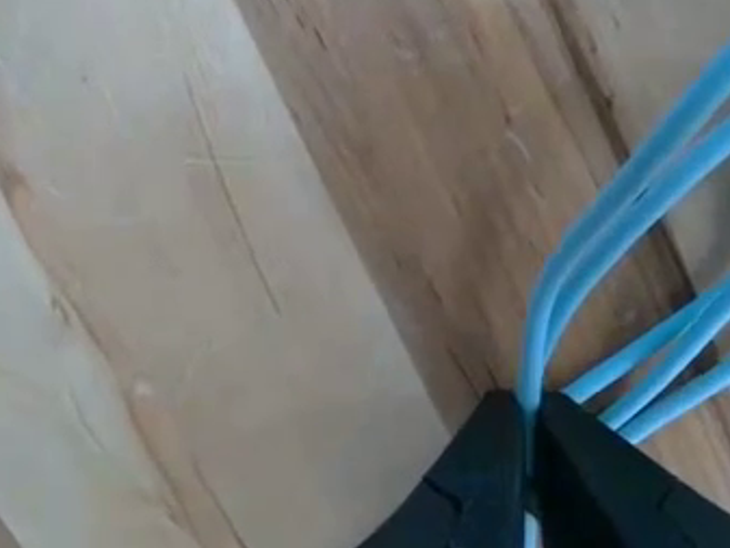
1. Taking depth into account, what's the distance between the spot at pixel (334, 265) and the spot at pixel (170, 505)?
About 48 mm apart.
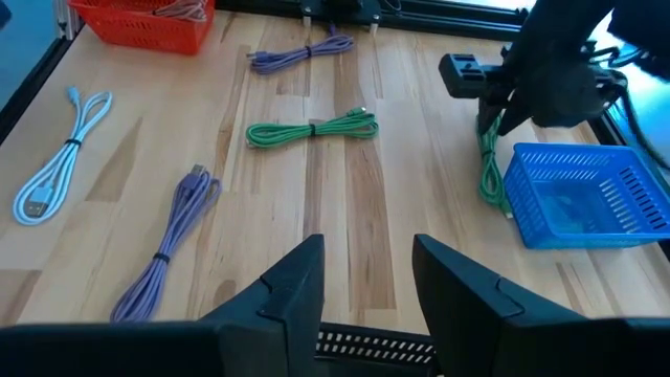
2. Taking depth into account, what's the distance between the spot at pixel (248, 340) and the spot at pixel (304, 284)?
About 30 mm apart.
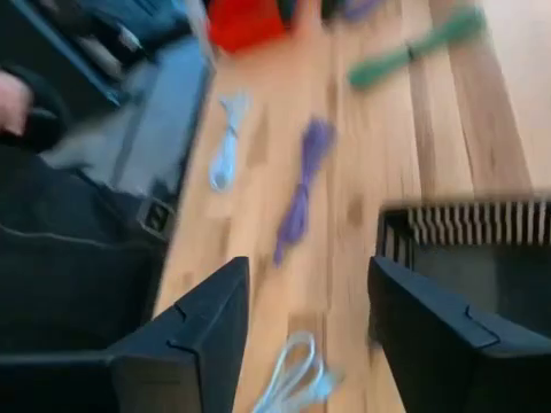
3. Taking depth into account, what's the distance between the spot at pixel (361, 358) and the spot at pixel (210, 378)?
About 280 mm apart.
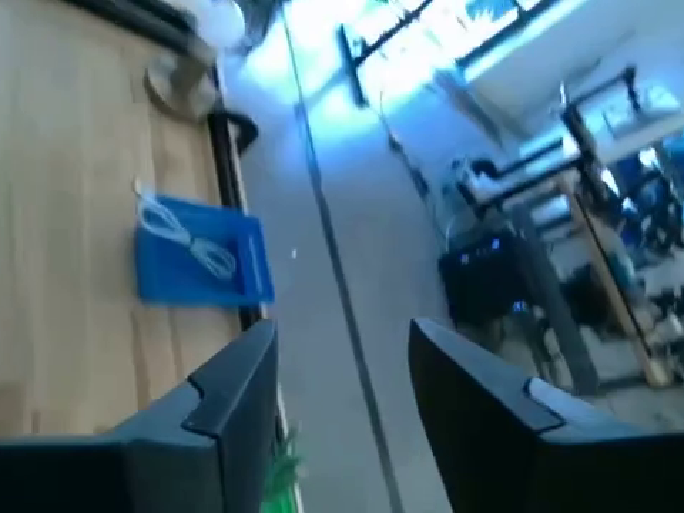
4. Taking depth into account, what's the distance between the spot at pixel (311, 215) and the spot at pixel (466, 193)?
About 1955 mm apart.
